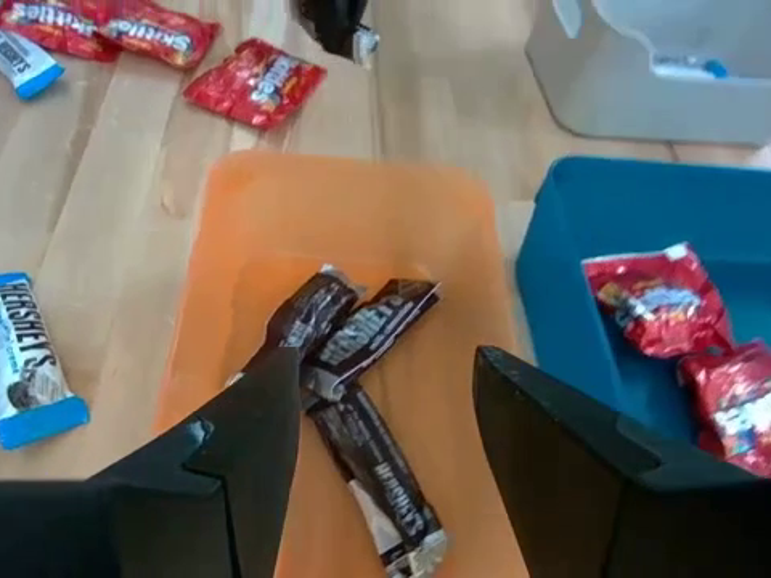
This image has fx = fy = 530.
[INFO] the red crinkled candy wrapper @ (262,82)/the dark chocolate bar @ (383,318) closer to camera: The dark chocolate bar
[INFO] width (the dark chocolate bar @ (383,318)): 24 millimeters
